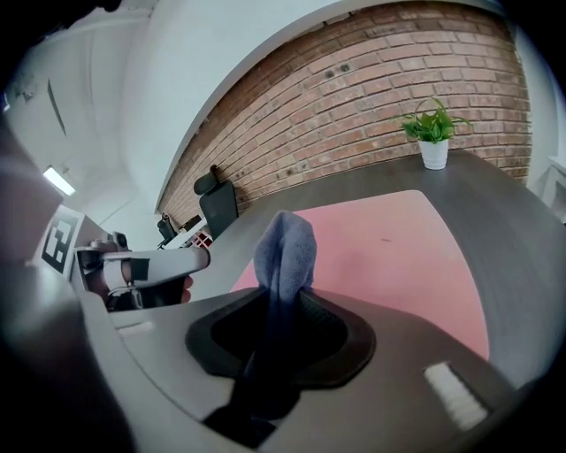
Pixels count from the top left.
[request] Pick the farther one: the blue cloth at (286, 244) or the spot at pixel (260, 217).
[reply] The spot at pixel (260, 217).
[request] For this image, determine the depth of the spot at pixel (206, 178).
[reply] 94.7 cm.
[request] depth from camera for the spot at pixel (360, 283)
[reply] 17.8 cm.
